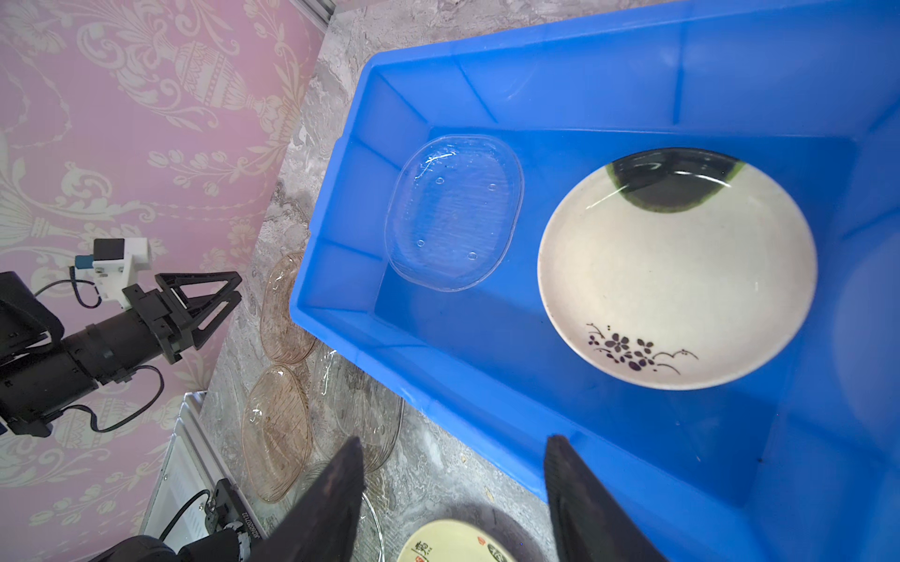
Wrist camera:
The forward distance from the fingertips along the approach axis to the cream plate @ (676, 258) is 5 inches.
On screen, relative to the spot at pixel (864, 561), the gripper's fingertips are higher.
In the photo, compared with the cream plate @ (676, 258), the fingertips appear lower.
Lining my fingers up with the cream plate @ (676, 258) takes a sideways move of 6 inches right.
